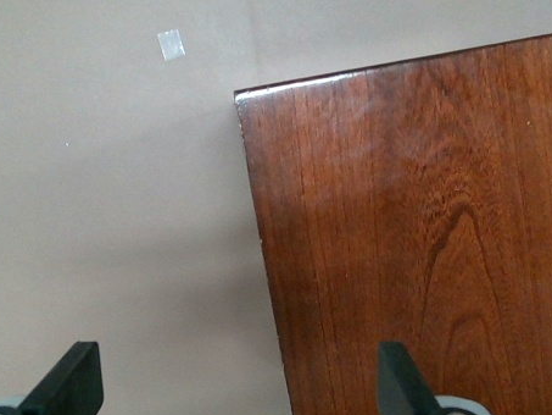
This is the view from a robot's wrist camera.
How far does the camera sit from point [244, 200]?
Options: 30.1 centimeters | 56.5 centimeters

56.5 centimeters

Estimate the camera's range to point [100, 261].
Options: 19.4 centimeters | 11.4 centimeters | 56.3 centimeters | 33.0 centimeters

56.3 centimeters

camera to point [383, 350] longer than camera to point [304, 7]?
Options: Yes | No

No

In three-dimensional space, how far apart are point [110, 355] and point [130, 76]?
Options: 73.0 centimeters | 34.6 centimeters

34.6 centimeters

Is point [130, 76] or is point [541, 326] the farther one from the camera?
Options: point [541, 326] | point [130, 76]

point [130, 76]

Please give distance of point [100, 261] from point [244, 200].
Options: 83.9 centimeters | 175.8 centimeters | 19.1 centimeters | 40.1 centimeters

19.1 centimeters

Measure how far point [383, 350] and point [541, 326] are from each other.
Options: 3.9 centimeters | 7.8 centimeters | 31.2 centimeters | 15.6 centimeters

31.2 centimeters

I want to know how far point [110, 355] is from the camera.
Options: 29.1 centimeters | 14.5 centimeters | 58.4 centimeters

58.4 centimeters

